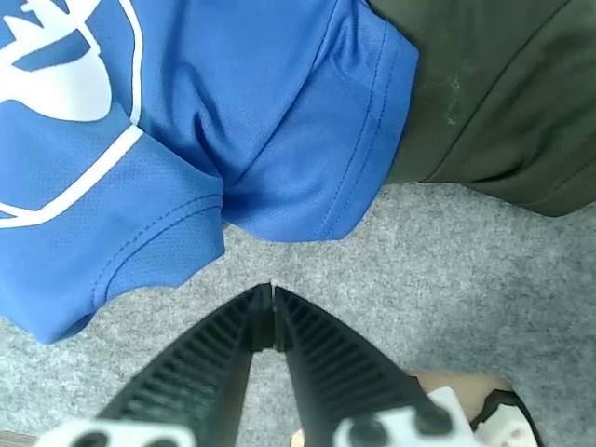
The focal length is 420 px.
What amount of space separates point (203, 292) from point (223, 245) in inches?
3.10

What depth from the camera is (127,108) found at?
170mm

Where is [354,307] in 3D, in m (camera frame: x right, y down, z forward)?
(0.032, 0.045, 0.230)

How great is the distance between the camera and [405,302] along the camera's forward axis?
0.739 ft

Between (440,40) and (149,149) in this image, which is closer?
(149,149)

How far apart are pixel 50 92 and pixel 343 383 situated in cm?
14.0

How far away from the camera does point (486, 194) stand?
207 millimetres

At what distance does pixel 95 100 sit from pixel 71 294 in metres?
0.074

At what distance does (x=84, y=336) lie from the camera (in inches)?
10.05

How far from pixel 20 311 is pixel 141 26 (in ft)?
0.399

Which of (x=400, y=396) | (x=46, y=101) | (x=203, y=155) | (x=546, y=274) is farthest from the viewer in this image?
(x=546, y=274)

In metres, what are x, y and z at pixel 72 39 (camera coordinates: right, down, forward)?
(-0.084, -0.069, 0.158)

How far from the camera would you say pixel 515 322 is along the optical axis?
222 mm

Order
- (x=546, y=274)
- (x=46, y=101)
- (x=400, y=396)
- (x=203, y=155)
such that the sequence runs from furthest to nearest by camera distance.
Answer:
(x=546, y=274) > (x=203, y=155) > (x=46, y=101) > (x=400, y=396)

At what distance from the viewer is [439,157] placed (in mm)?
196

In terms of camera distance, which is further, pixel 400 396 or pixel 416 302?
pixel 416 302

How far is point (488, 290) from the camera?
0.220 m

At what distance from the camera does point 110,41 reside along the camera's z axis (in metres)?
0.166

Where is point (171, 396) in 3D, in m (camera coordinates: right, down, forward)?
(-0.026, 0.035, 0.087)

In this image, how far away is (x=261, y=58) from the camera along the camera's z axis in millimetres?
173

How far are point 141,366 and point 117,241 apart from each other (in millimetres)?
133

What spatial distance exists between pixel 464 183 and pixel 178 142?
0.441ft

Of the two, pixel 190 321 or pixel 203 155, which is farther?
pixel 190 321
